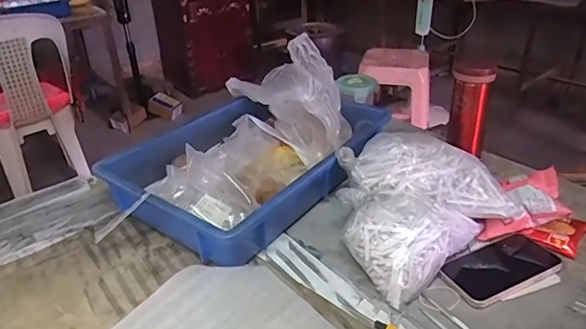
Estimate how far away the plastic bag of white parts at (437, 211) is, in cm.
61.7
